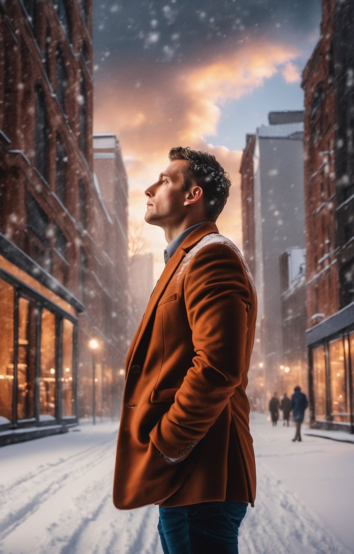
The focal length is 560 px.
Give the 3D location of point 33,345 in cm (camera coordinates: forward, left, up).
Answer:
(1947, 497, -237)

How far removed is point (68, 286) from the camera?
27953 mm

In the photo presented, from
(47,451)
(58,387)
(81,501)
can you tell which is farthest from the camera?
(58,387)

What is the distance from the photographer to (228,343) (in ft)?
5.39

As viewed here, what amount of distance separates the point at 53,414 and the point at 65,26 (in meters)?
19.5

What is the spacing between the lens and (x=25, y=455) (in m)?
12.3

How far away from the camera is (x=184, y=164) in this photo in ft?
6.94

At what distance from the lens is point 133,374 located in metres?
1.87

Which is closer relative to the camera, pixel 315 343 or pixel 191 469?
pixel 191 469

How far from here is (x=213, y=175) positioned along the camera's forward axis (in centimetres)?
211

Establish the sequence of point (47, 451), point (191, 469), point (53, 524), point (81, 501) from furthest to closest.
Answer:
point (47, 451) > point (81, 501) > point (53, 524) > point (191, 469)

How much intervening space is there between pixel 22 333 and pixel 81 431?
6.21 metres

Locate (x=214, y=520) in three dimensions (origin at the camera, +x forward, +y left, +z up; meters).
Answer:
(1.73, -0.11, -0.75)

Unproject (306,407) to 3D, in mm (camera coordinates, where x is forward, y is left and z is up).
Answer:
(18125, -4192, -4192)

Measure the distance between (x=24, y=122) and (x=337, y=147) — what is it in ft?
48.4

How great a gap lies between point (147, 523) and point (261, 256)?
64.4m

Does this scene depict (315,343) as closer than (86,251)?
Yes

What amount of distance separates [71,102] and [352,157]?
14.5 m

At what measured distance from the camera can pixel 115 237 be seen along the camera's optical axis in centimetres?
5672

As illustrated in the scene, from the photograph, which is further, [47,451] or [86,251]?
[86,251]

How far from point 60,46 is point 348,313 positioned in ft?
61.2

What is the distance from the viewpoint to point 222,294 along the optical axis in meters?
1.69

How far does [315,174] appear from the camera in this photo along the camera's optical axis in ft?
107
